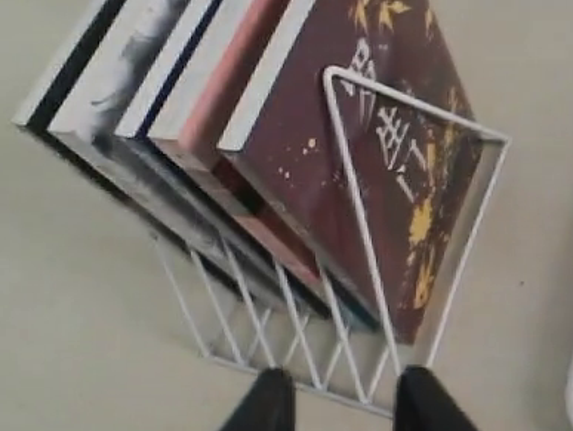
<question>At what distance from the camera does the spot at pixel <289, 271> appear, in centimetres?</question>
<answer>39.8 centimetres</answer>
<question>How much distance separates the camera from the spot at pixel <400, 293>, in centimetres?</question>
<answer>39.7 centimetres</answer>
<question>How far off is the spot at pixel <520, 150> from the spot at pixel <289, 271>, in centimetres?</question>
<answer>17.6 centimetres</answer>
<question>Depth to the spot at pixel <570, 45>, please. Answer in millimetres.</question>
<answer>483 millimetres</answer>
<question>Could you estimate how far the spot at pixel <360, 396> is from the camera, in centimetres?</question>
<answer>41.7 centimetres</answer>
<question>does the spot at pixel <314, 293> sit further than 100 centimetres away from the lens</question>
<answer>no</answer>
